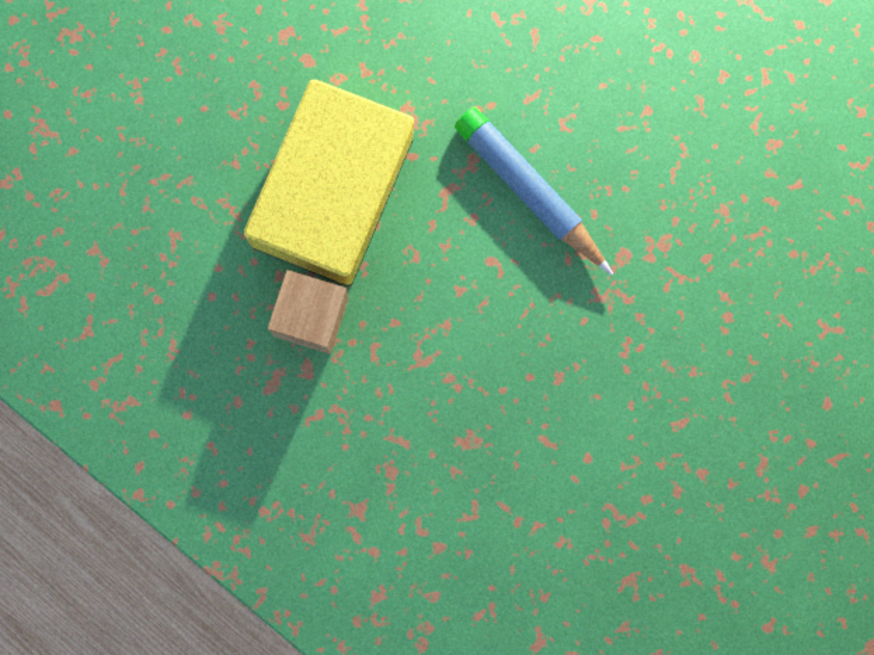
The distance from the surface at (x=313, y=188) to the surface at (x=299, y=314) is 3.1 inches.
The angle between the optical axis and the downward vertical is 8°.
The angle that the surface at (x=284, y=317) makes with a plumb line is 90°.
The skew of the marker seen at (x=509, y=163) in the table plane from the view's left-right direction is 48°.
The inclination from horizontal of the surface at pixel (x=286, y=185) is 0°.
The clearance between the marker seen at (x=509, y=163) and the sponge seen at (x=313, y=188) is 1.1 inches.
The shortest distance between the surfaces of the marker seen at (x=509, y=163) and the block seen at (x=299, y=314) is 4.9 inches.
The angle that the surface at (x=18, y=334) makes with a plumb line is 90°.
